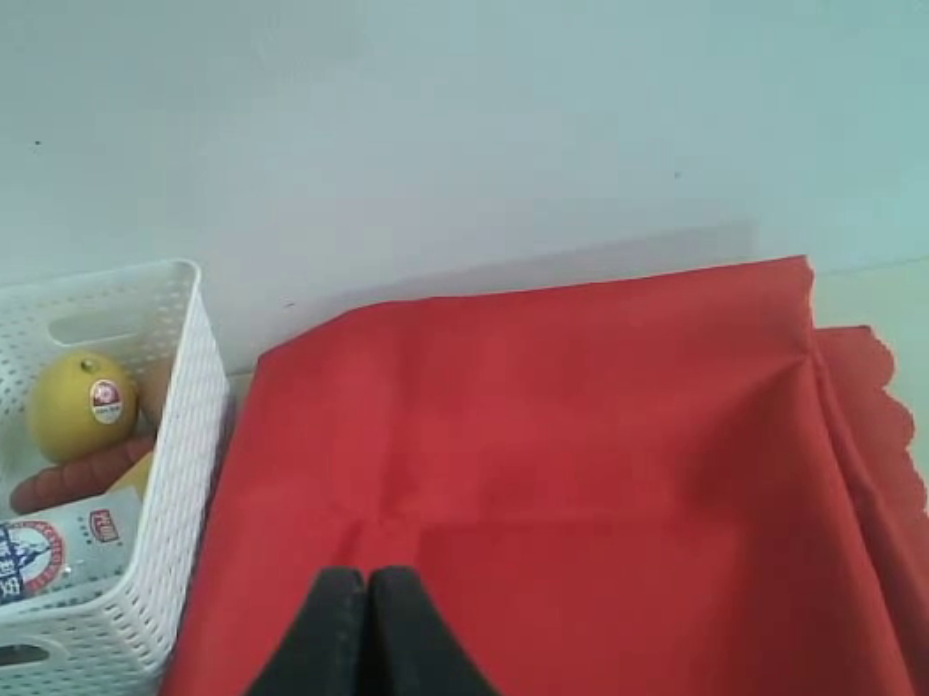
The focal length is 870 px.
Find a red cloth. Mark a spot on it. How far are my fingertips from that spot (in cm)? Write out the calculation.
Where the fingertips would meet: at (371, 634), depth ≈ 12.0 cm
Red cloth: at (617, 472), depth ≈ 38.9 cm
Forward = object depth - fingertip depth = 38.9 - 12.0 = 26.9 cm
Right of the fingertips ≈ 11.3 cm
Down from the fingertips ≈ 0.3 cm
Straight-line distance = √(forward² + right² + down²) = √(26.9² + 11.3² + 0.3²) = 29.2 cm
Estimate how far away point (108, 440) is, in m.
0.454
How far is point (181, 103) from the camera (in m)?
0.400
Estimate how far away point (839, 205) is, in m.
0.439
